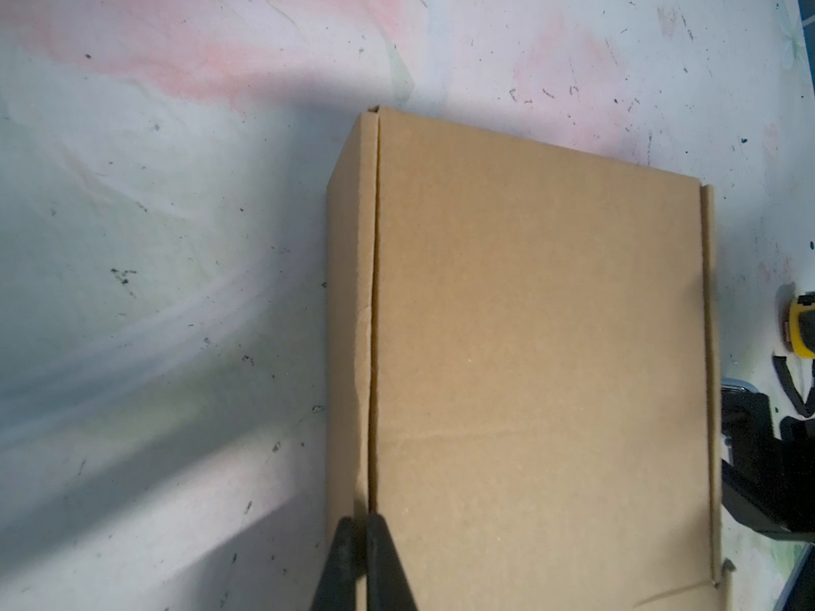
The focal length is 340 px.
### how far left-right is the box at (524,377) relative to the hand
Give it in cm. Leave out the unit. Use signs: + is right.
+6.1

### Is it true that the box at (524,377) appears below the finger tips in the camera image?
no

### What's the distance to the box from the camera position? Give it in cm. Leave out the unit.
12.5

